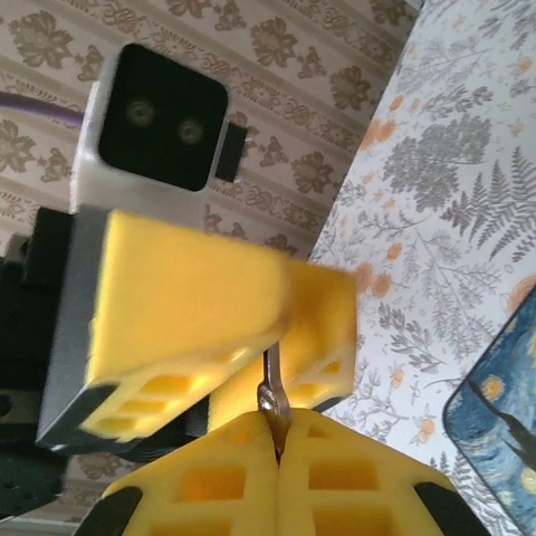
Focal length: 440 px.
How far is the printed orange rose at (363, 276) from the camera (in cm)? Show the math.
True span ≈ 3.8 cm
Edge pixels: (363, 262), (363, 293)
Span in pixels = 293 - 262 = 31 px
Depth = focal length × true span / span in pixels = 440 × 3.8 / 31 = 53.9 cm
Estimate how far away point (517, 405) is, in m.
0.22
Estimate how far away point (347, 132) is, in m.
0.69
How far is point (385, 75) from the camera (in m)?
0.69
